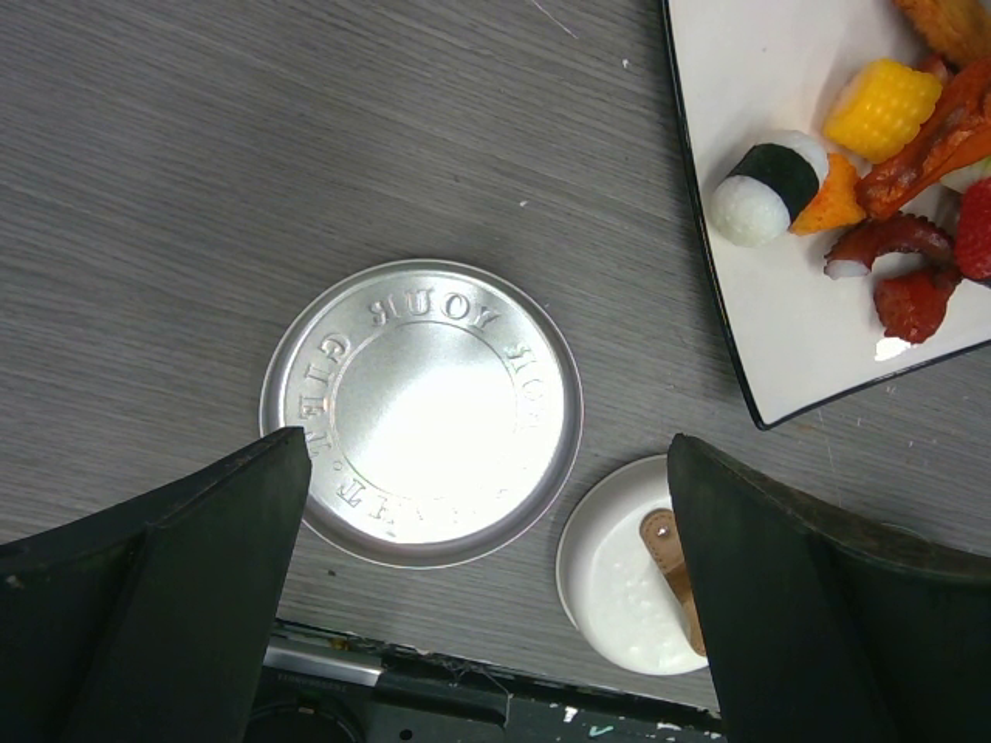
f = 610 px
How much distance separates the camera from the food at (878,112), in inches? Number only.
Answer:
9.4
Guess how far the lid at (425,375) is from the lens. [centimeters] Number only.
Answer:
27.0
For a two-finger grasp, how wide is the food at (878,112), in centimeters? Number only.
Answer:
3.3
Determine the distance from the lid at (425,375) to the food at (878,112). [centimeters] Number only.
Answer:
21.4
